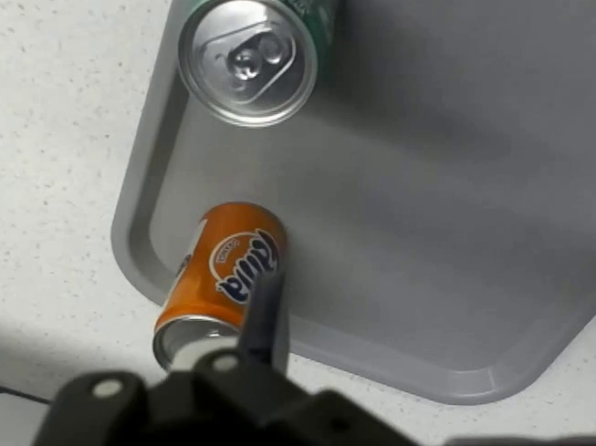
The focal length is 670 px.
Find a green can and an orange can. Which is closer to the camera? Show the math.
Green can: at (260, 20), depth ≈ 24.3 cm
Orange can: at (236, 251), depth ≈ 37.3 cm
Comparison: 24.3 < 37.3
Closer: green can
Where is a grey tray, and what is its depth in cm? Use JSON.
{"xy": [585, 36], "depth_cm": 34.3}
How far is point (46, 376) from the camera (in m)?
0.53
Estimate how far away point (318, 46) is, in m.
0.25
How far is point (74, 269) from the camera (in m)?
0.46
